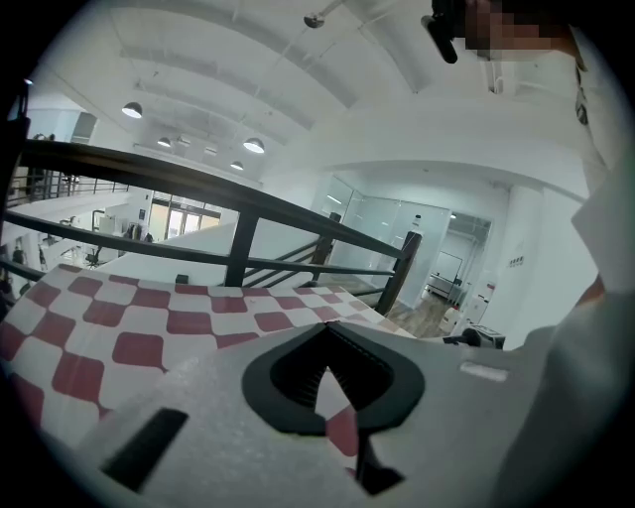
measured depth of the spot at (348,126):
2.61 meters.
Distance (the spot at (337,226), the spot at (452,191)):
3.95 meters.
depth of the spot at (338,315):
0.49 meters.
depth at the spot at (452,191):
2.81 meters.
nearer the camera, the spot at (287,138) or the spot at (337,226):
The spot at (337,226).
farther of the spot at (223,155) and the spot at (328,379):
The spot at (223,155).
